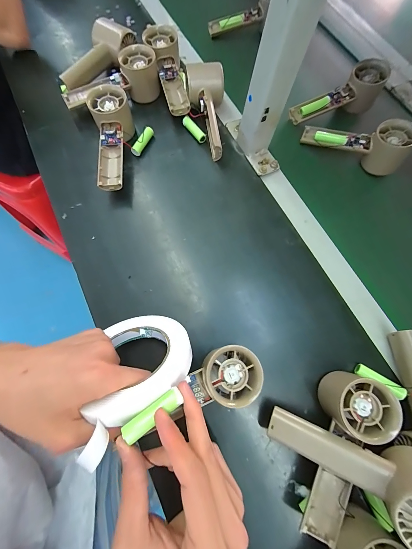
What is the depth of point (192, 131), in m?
0.378
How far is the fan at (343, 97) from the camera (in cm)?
40.6
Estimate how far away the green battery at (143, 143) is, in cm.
37.9
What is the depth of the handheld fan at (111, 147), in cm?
35.3
